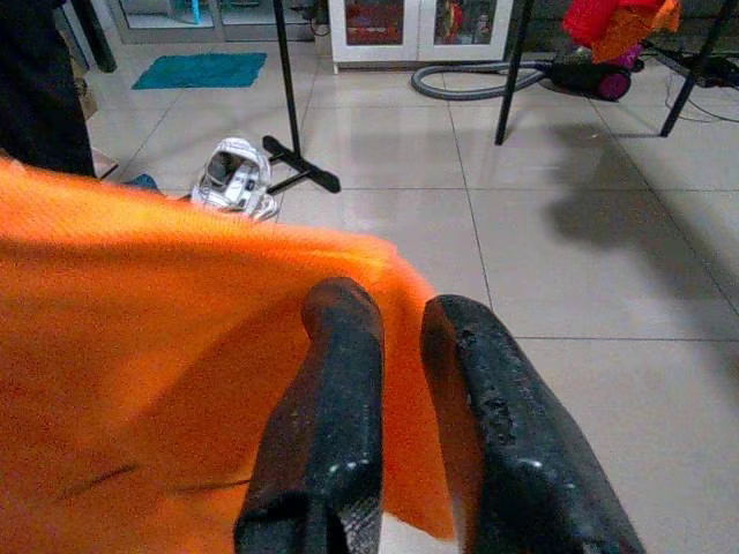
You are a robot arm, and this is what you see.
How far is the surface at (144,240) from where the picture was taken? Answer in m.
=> 0.091
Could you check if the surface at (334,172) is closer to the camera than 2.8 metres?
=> yep
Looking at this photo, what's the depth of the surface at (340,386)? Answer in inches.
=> 2.4
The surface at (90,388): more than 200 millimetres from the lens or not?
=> nope
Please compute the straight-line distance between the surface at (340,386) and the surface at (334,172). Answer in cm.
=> 128.3
